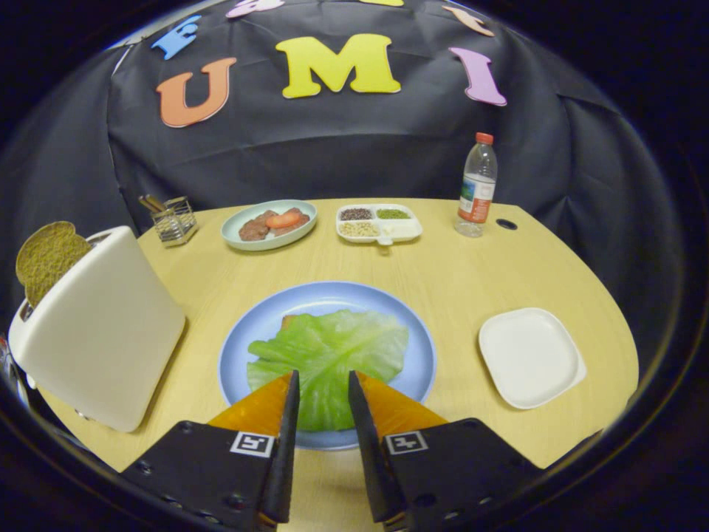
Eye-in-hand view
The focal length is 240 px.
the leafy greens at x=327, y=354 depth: 19.9cm
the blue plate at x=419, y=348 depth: 21.5cm
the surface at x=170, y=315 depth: 21.1cm
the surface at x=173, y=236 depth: 42.1cm
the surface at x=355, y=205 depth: 53.6cm
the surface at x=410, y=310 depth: 24.4cm
